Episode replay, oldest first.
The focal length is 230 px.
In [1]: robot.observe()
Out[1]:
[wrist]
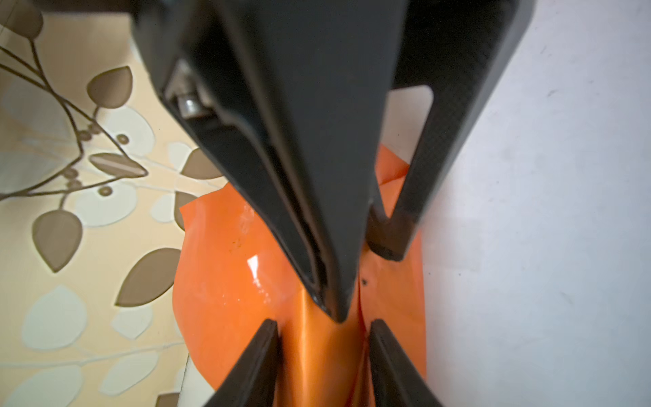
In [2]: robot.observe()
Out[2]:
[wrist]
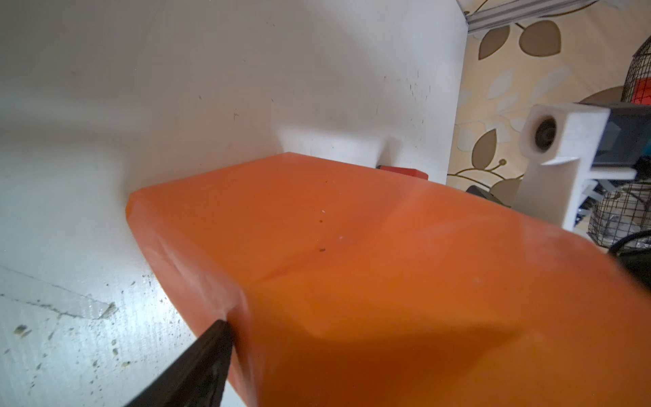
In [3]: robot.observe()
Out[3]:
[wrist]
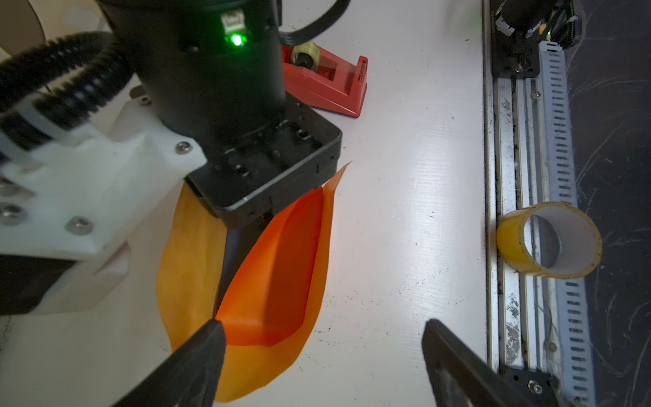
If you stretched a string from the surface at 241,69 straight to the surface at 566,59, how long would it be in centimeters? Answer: 56.3 cm
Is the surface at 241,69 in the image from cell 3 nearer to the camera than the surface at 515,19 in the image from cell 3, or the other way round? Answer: The surface at 241,69 in the image from cell 3
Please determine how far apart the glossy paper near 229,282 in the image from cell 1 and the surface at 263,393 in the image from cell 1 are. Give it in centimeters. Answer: 7.7 cm
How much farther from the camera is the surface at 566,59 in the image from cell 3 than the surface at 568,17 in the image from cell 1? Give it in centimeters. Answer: 27.8 cm
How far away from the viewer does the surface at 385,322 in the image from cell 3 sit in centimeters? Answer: 32.2 cm
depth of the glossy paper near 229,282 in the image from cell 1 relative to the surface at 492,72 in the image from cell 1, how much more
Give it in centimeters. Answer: 8.0 cm
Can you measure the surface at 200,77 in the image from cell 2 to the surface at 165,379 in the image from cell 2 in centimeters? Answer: 17.9 cm
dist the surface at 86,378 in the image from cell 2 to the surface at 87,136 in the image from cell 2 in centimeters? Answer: 14.7 cm
